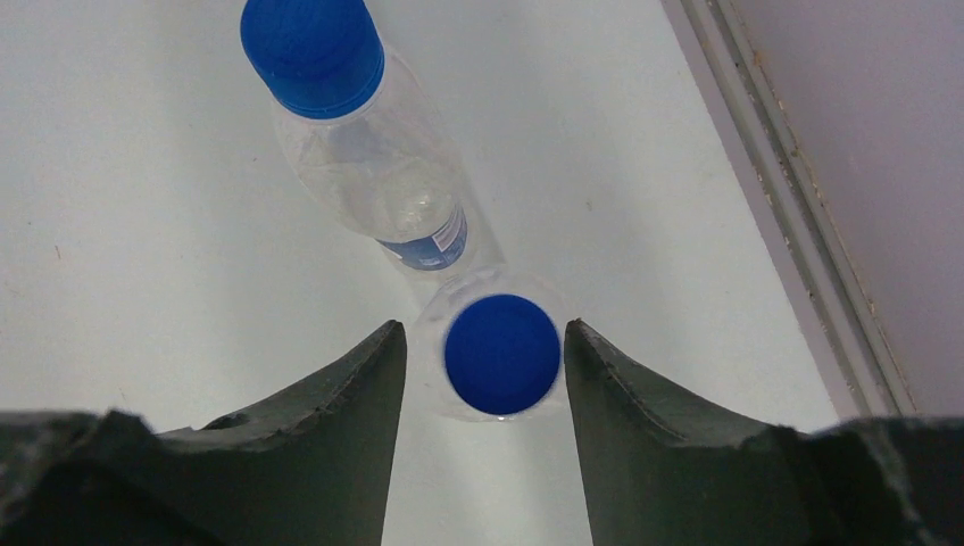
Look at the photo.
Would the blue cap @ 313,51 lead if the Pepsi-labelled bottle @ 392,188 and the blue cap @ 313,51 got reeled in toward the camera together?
yes

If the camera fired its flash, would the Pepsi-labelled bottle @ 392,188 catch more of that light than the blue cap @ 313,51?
no

